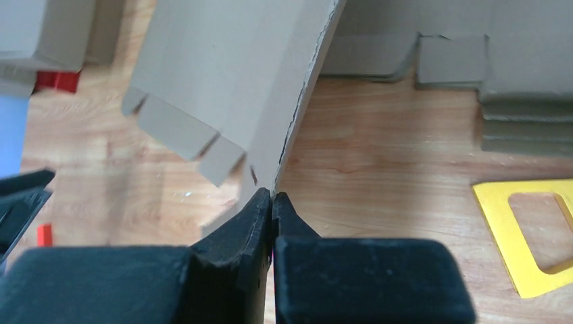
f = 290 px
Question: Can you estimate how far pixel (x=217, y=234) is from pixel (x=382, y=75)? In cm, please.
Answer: The vector from pixel (x=382, y=75) to pixel (x=217, y=234) has a length of 25.3 cm.

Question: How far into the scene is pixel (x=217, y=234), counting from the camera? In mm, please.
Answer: In camera coordinates, pixel (x=217, y=234) has a depth of 87 mm.

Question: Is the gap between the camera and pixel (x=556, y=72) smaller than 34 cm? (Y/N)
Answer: Y.

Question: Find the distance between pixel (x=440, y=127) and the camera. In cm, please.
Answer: Pixel (x=440, y=127) is at a depth of 28.4 cm.

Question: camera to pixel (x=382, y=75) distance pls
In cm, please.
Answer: The distance between the lens and pixel (x=382, y=75) is 28.5 cm.

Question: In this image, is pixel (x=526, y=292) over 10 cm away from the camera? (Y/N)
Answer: Y.

